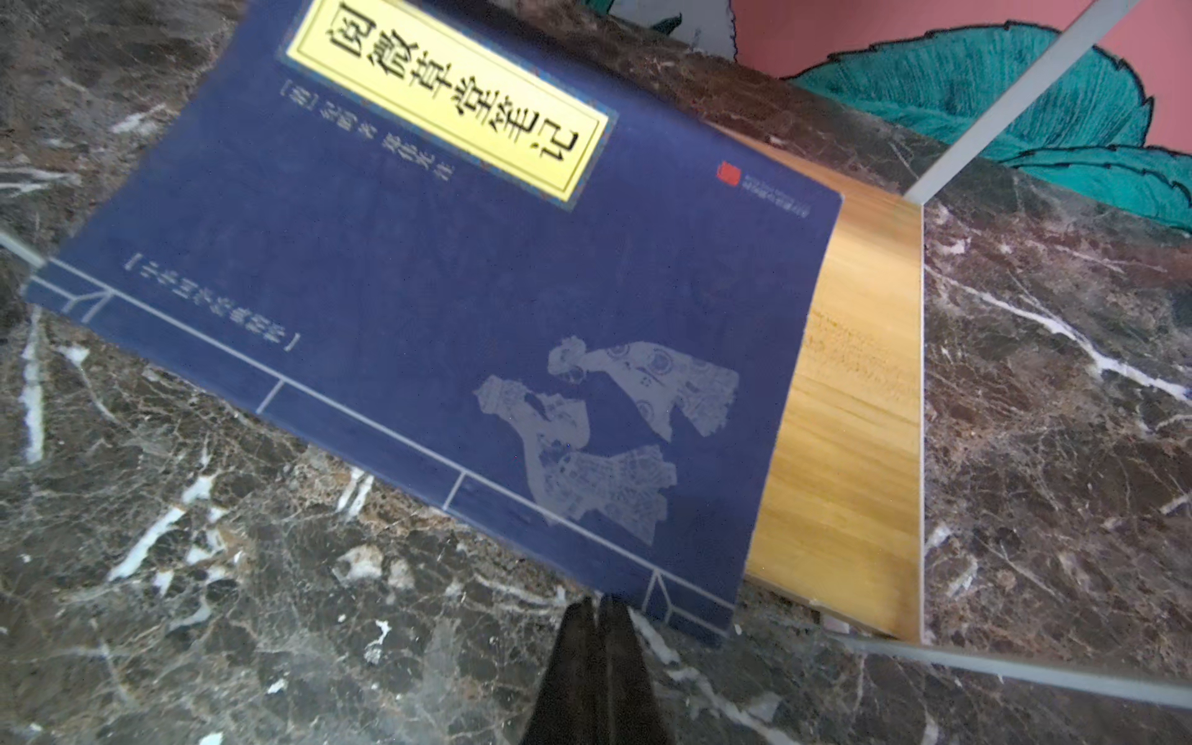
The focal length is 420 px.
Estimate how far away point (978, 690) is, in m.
0.166
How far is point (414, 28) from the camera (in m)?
0.129
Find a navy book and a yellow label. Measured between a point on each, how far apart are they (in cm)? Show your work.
Navy book: pixel (428, 241), depth ≈ 12.0 cm
Yellow label: pixel (379, 48), depth ≈ 12.7 cm
Difference in the image plane ≈ 6.1 cm
Depth difference = 12.7 - 12.0 = 0.7 cm
Straight-line distance = √(difference in the image plane² + depth difference²) = √(6.1² + 0.7²) = 6.1 cm
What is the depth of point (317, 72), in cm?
12.5
